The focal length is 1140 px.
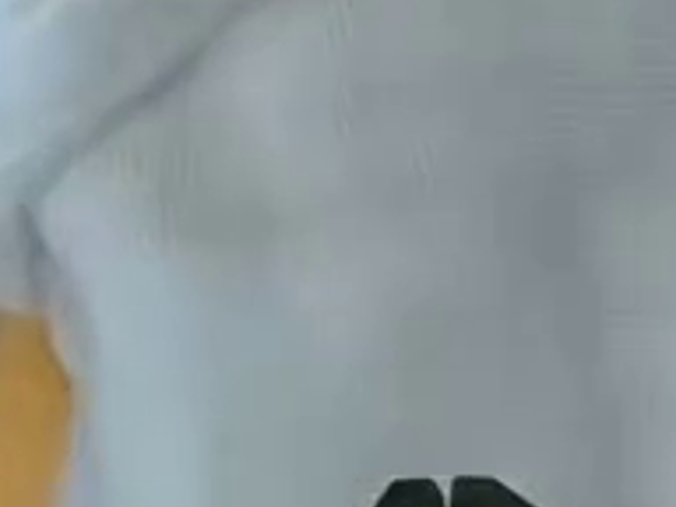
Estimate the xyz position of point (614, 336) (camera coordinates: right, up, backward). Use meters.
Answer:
(0.034, -0.010, -0.143)

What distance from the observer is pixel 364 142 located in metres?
0.141

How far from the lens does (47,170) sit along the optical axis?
144 millimetres

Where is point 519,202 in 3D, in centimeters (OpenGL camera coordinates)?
(2.2, 0.6, -14.2)

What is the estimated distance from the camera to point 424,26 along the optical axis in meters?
0.142

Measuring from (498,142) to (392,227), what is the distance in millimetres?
17

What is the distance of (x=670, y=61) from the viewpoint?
0.481ft

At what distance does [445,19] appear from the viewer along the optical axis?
14.2 cm

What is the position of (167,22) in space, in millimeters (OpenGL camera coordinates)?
(-21, 28, -140)

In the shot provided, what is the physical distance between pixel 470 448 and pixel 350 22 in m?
0.054

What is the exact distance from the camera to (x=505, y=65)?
0.143 meters

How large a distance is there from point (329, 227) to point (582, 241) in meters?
0.032

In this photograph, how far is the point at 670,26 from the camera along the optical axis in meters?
0.147

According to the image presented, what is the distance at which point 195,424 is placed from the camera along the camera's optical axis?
0.136 m

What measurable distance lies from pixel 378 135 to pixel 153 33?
30 mm

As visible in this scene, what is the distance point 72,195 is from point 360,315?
4.0 cm

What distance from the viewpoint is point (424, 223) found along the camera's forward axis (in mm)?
140
